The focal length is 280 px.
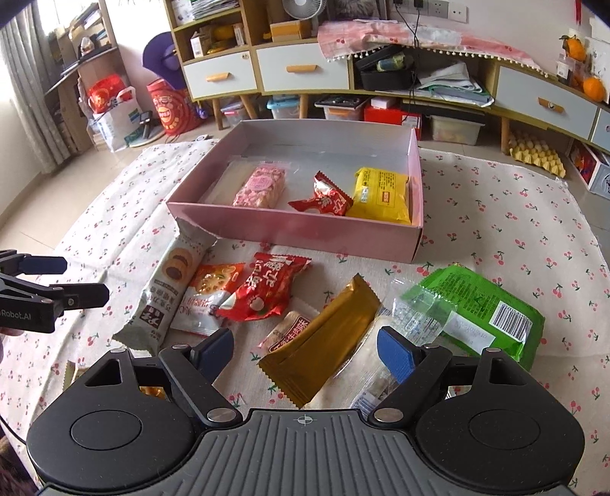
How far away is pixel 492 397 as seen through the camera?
0.179 ft

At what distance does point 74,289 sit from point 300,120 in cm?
33.3

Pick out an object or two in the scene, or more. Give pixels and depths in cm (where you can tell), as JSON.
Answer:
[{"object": "clear-wrapped bar", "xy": [366, 377]}, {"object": "white biscuit pack", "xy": [167, 290], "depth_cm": 21.8}, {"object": "yellow pack", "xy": [385, 194], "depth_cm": 26.8}, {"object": "green pack", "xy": [484, 309], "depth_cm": 16.0}, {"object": "orange-white pack", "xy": [207, 297], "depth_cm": 22.4}, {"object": "pink bar", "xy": [261, 187], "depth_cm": 28.3}]

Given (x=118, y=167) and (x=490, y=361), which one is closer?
(x=490, y=361)

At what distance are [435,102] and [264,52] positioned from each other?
66.6 cm

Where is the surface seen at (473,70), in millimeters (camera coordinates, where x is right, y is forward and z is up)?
(668, 794, 769)

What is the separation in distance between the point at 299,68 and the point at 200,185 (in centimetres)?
85.9

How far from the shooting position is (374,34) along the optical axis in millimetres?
717

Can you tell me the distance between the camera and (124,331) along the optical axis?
0.609ft

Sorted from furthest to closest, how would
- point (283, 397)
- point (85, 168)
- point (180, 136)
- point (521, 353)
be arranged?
point (85, 168) > point (180, 136) > point (283, 397) > point (521, 353)

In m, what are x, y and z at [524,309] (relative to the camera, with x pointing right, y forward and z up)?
(0.150, 0.152, -0.032)

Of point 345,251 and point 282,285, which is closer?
point 282,285

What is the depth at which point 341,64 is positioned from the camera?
0.836 meters

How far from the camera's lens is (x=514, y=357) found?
0.459 feet

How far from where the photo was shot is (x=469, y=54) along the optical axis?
630 millimetres

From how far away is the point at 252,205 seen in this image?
269mm

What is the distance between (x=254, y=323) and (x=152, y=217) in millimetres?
223

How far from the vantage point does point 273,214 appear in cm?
23.8
